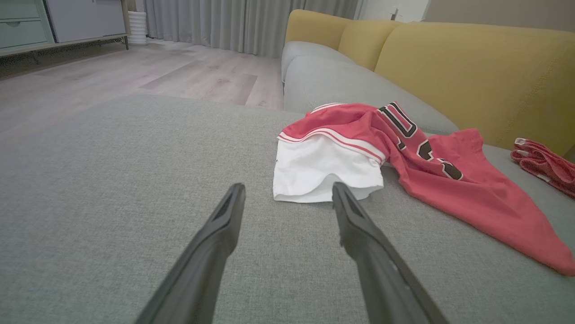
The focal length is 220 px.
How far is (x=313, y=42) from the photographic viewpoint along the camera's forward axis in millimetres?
2544

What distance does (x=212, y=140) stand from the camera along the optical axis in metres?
0.301

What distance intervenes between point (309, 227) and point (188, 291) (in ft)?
0.527

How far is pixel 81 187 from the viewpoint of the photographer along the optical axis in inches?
8.10

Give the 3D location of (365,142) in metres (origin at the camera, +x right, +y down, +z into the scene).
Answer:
(0.097, -0.035, 0.269)

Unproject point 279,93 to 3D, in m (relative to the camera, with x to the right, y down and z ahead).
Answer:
(-0.066, -0.660, 1.861)

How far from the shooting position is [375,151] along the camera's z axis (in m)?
0.265

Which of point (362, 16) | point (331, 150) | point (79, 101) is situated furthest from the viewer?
point (362, 16)

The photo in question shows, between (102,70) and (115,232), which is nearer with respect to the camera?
(115,232)

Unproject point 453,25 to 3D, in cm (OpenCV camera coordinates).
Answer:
(73.5, -64.5, 92.8)

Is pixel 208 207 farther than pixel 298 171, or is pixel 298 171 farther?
pixel 298 171

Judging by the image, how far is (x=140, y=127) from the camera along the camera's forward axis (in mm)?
309

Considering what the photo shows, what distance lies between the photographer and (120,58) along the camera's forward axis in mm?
2005

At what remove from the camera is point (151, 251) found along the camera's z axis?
0.169m

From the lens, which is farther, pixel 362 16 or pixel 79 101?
pixel 362 16

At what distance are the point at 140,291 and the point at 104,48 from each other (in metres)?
3.107

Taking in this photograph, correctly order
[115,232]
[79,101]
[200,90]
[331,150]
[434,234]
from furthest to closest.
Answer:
[200,90] > [79,101] > [331,150] > [434,234] > [115,232]

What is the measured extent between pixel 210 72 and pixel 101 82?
91.3 cm

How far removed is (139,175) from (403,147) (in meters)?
0.312

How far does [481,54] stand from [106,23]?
9.326 ft

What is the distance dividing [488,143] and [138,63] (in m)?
2.528

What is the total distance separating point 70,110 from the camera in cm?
107.4

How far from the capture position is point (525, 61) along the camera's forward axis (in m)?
0.586
